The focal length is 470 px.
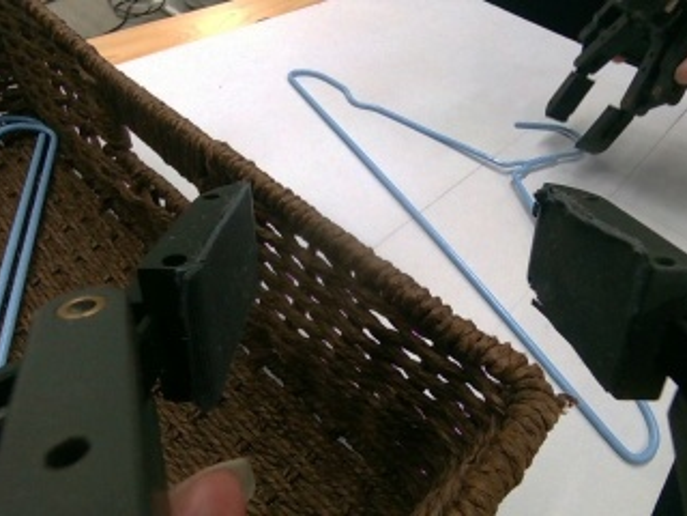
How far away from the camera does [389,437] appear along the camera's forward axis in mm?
183

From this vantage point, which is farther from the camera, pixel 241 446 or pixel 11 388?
pixel 241 446

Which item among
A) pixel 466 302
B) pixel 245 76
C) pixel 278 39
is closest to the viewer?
pixel 466 302

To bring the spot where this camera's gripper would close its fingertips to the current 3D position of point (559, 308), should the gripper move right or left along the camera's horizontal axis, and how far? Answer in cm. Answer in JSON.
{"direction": "right", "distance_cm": 3.8}

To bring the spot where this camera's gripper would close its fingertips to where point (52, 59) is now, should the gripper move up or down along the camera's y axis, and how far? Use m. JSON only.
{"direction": "up", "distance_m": 0.101}

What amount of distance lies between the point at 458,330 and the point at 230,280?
66mm

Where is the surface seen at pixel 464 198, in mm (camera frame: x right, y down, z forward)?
(91, -44, 346)

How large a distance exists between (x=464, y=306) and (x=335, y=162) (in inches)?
5.98

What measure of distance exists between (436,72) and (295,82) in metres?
0.148

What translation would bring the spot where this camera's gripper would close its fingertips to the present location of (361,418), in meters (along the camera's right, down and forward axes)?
(-0.002, 0.071, 0.086)

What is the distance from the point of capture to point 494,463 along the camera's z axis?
10.4 centimetres

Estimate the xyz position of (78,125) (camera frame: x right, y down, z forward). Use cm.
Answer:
(-15.1, -7.5, 27.1)

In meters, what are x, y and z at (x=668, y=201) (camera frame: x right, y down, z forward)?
(0.265, -0.046, 0.365)

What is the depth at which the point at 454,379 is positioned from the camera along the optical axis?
14.0cm

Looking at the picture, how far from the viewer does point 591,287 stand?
0.088 metres

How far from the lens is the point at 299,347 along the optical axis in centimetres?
19.9

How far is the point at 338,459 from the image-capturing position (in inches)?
8.38

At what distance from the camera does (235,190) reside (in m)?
0.106

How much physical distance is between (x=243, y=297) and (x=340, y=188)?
0.245 metres

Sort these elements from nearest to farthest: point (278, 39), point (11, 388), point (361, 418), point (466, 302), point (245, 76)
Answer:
point (11, 388) → point (361, 418) → point (466, 302) → point (245, 76) → point (278, 39)

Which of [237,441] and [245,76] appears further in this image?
[245,76]

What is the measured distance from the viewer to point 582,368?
0.259m

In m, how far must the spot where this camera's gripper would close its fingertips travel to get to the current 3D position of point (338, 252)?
0.045

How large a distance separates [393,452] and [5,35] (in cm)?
33.1

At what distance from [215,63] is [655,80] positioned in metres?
0.361

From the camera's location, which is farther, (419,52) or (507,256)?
(419,52)

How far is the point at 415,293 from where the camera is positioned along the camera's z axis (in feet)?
0.444
